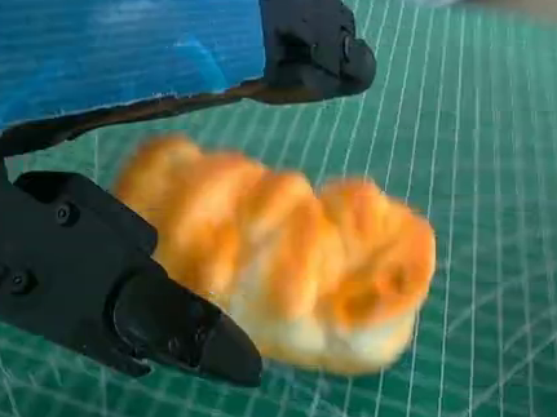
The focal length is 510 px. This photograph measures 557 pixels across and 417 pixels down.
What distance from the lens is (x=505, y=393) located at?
0.16 m

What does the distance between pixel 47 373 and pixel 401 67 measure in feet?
0.71

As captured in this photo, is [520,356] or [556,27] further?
[556,27]

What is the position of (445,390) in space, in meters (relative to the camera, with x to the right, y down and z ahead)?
(0.052, 0.057, 0.164)

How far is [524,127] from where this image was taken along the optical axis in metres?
0.24

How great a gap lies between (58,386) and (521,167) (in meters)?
0.20

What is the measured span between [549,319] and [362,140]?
0.342ft

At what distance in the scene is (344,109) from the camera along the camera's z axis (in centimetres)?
24.6

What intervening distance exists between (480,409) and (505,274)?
53 mm

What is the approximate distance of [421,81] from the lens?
0.26 m

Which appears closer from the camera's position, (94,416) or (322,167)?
(94,416)

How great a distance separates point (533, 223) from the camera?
0.679 ft

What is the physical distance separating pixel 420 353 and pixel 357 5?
0.22 metres

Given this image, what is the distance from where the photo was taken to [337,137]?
9.19 inches

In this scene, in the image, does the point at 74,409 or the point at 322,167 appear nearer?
the point at 74,409

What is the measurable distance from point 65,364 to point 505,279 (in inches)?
6.14

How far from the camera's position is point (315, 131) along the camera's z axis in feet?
0.77

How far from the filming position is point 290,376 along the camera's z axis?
0.17 meters

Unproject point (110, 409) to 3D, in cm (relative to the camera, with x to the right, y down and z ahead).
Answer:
(-5.1, 6.1, 15.6)

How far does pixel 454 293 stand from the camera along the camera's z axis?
185 mm

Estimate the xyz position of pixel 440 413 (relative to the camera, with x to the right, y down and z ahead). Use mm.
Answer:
(49, 63, 160)
